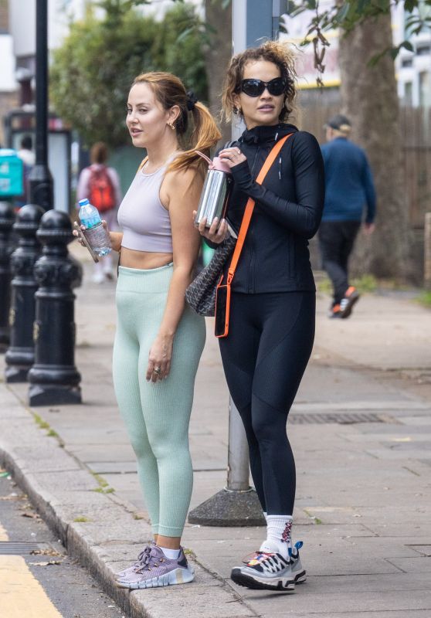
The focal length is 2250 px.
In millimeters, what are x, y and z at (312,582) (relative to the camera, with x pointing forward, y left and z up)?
(7821, -337, -953)

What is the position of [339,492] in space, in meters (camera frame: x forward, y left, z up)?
(10.48, -0.58, -0.86)

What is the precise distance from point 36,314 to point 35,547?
18.7ft

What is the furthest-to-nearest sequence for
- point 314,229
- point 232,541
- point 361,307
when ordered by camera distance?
1. point 361,307
2. point 232,541
3. point 314,229

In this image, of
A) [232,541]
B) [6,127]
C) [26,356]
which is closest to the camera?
[232,541]

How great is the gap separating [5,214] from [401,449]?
777 centimetres

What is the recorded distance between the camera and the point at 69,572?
8.91 meters

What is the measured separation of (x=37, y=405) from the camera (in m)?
14.9

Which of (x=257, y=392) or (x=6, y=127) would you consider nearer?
(x=257, y=392)

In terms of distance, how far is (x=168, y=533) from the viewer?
7.82 metres

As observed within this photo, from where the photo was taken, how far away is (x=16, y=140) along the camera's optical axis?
38.3 metres

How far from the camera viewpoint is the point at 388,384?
16903mm

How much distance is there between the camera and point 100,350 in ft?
66.4

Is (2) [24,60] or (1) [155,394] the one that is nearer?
(1) [155,394]

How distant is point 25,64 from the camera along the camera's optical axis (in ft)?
165

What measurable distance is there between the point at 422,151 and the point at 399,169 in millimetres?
1393

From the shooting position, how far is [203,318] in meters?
8.02

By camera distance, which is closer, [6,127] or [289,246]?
[289,246]

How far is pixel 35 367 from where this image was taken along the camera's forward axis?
15085mm

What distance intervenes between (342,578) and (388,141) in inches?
951

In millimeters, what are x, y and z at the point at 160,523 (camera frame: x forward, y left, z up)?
(7855, 193, -749)

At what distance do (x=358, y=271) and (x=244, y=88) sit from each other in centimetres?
2429

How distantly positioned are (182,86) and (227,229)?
0.65m
